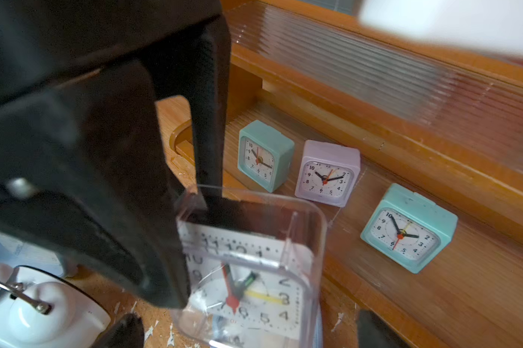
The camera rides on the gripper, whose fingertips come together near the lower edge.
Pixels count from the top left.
How far is the fingertip position from the whitish-lilac cube clock located at 331,161 in centimeters? Format: JSON Answer: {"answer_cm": 20.5}
Is the light-blue clock located at 409,230 positioned less than 30 centimetres from the arm's fingertips? Format: JSON Answer: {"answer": true}
